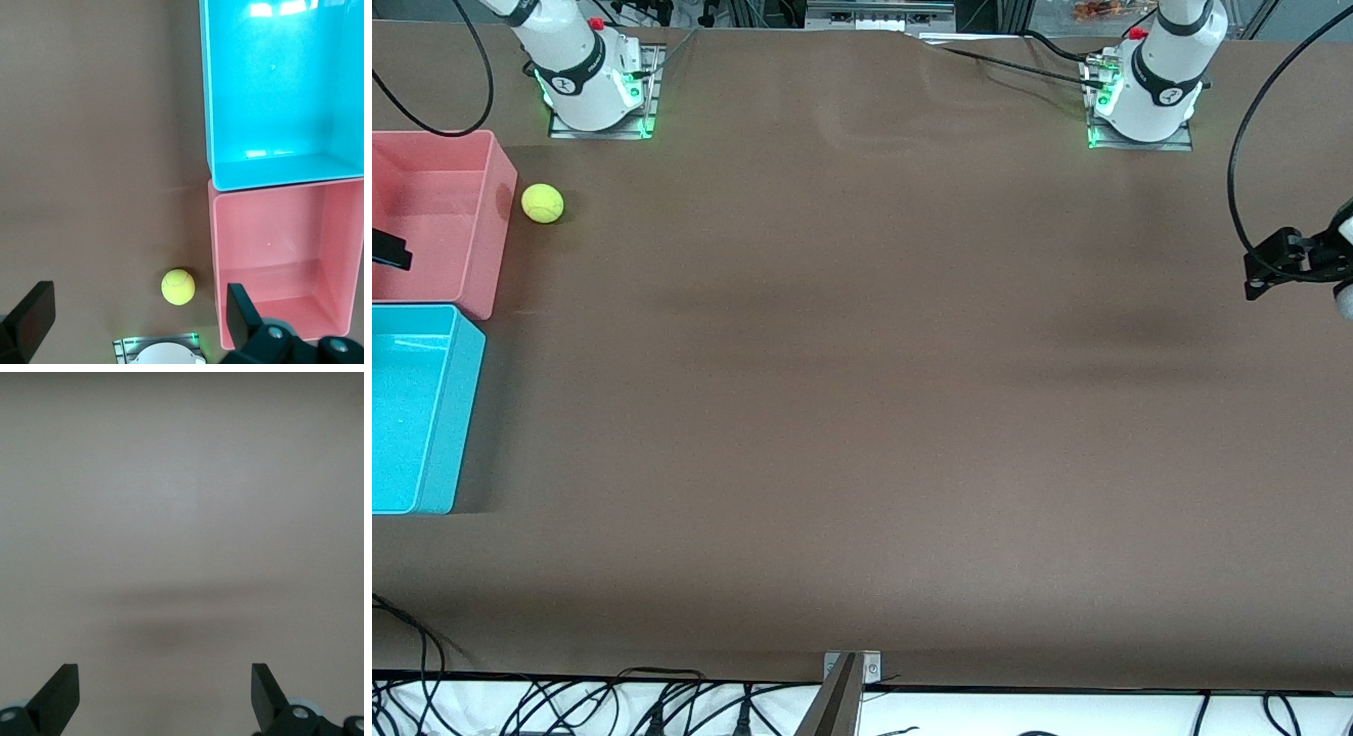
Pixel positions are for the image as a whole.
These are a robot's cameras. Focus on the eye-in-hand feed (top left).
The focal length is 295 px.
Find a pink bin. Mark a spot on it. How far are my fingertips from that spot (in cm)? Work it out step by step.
Where the fingertips would meet: pixel (143, 290), depth ≈ 16.4 cm
Pink bin: pixel (283, 258), depth ≈ 58.9 cm
Ahead = object depth − fingertip depth = 58.9 − 16.4 = 42.5 cm
Right of the fingertips ≈ 25.4 cm
Down from the fingertips ≈ 9.3 cm
Straight-line distance = √(ahead² + right² + down²) = √(42.5² + 25.4² + 9.3²) = 50.4 cm
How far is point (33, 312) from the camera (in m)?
0.125
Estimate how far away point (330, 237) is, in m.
0.549
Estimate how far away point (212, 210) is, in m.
0.483
